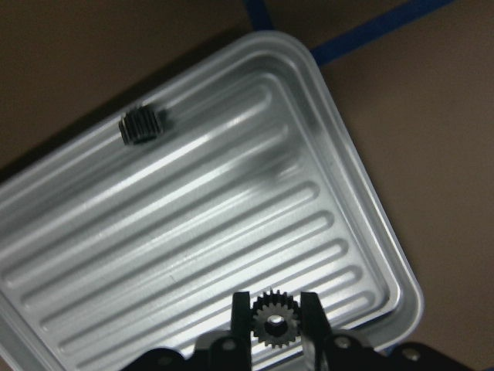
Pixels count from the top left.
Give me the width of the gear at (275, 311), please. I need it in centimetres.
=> 1.7 centimetres
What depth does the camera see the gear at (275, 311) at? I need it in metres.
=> 0.142 metres
